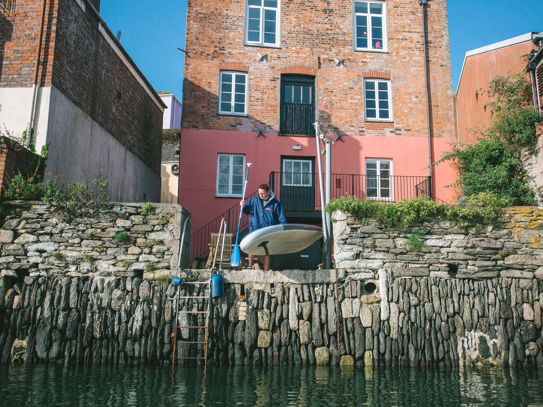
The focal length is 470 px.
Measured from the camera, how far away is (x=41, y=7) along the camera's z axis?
10.6m

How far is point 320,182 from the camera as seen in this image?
10924 mm

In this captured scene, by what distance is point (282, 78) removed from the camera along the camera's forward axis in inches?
600

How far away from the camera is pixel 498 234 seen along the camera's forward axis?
30.2ft

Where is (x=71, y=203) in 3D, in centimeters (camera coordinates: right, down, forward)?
(-382, 0, 907)

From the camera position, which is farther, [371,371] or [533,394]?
[371,371]

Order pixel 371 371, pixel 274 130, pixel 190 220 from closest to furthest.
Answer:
pixel 371 371
pixel 190 220
pixel 274 130

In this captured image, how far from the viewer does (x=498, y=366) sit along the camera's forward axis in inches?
325

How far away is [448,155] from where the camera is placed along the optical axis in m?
13.9

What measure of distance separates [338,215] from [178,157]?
13596 mm

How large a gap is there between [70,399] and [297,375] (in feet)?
11.2

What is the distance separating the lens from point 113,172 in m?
13.2

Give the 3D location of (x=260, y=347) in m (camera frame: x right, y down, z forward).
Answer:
(-0.19, 2.57, 8.46)

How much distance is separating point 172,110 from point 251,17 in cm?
1057

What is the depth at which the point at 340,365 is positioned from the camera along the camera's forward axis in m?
8.37

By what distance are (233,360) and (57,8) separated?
8.53 m

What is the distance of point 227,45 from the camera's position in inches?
594

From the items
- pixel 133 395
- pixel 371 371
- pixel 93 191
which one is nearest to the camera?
pixel 133 395

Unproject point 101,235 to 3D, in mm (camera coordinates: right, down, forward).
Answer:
(-3271, 609, 9111)

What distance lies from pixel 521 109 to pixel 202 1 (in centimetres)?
1009

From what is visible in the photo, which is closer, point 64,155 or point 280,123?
point 64,155

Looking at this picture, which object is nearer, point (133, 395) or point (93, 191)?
point (133, 395)

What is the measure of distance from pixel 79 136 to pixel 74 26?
262cm
